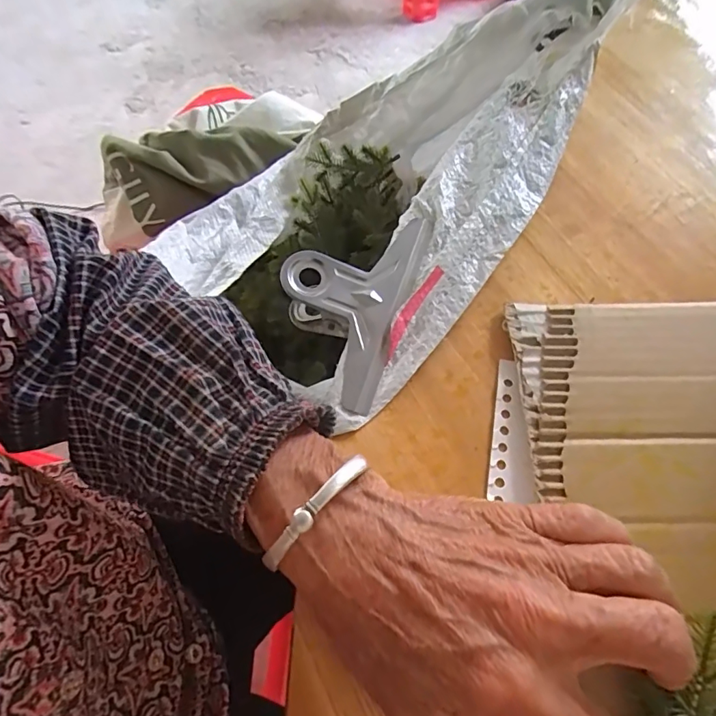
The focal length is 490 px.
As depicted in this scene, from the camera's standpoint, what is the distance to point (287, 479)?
19.4cm

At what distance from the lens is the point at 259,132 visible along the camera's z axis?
0.60 metres

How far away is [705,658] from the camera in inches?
7.27

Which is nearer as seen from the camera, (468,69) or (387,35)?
(468,69)

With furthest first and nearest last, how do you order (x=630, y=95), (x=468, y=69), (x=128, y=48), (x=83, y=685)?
(x=128, y=48), (x=468, y=69), (x=630, y=95), (x=83, y=685)

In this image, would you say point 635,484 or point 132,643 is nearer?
point 635,484

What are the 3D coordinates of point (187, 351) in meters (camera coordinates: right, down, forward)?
(-0.077, -0.003, 0.223)

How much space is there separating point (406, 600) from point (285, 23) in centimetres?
180.1

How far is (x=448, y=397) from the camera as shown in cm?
25.0

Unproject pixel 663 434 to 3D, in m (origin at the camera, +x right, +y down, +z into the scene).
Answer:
(0.144, 0.036, 0.232)

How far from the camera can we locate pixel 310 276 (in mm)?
274

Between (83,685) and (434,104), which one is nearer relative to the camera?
(83,685)

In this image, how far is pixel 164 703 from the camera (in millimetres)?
311

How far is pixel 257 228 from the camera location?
43.9cm

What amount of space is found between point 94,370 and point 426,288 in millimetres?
169

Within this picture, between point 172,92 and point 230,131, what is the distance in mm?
1065

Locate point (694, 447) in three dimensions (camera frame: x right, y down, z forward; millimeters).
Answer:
(157, 42, 229)

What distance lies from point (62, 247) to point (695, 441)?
31.6 centimetres

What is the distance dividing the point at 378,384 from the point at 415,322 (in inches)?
1.60

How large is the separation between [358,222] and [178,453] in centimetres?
32.5

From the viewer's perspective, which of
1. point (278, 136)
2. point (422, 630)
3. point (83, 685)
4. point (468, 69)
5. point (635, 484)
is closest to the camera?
point (422, 630)

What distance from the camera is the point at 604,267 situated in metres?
0.28

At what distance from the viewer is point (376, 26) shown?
1.52 metres
